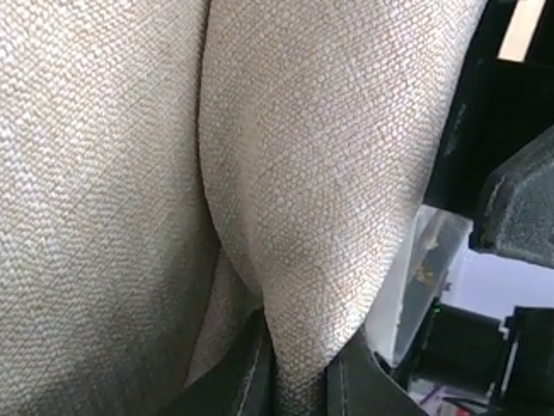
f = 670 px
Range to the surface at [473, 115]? ~159 millimeters
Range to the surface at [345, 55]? ~108 millimeters
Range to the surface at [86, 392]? ~116 millimeters
